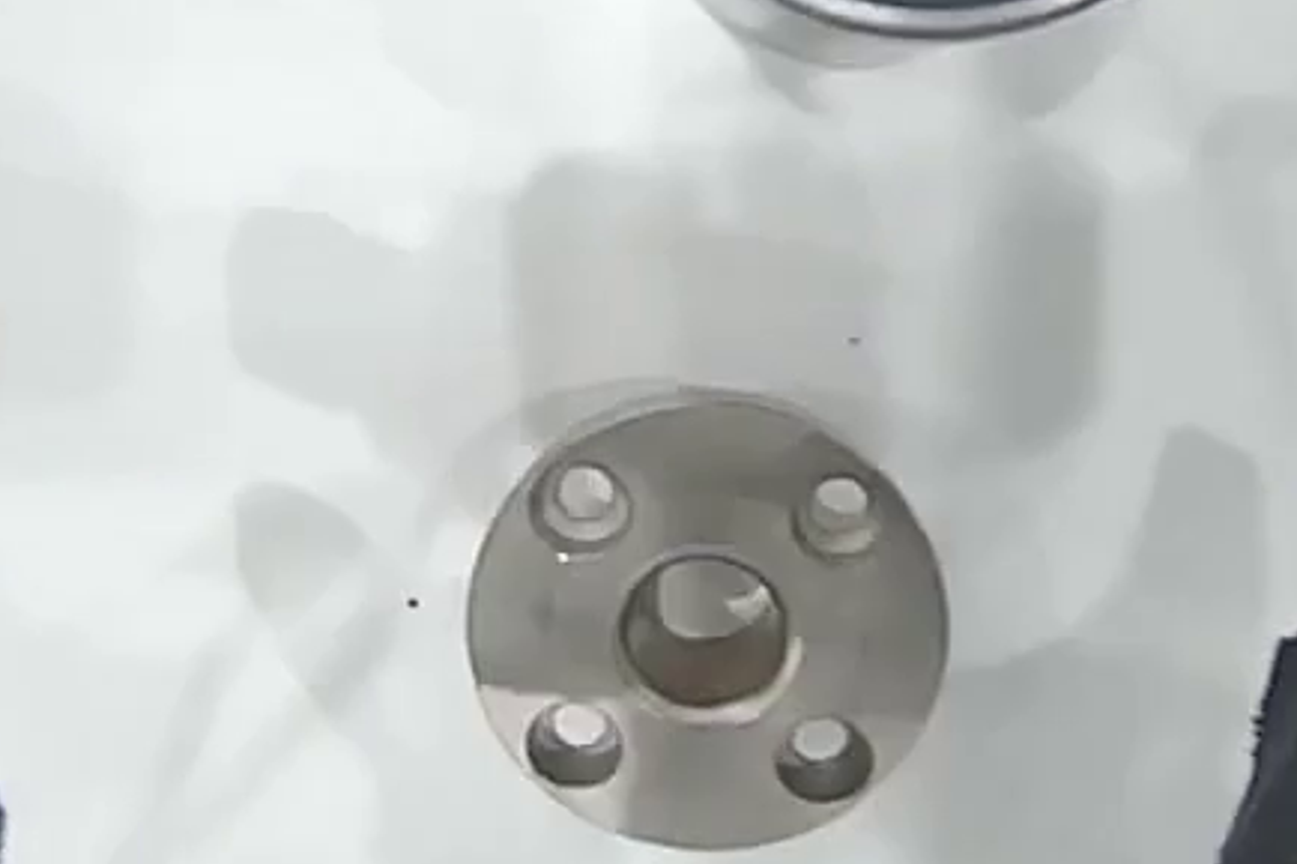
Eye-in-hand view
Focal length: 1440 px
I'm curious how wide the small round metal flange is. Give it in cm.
6.0
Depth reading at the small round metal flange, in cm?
18.1
